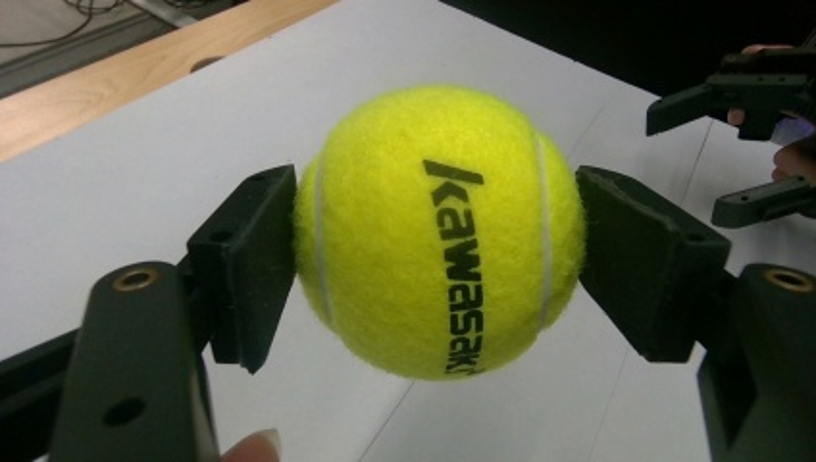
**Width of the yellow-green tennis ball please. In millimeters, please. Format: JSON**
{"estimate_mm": 52}

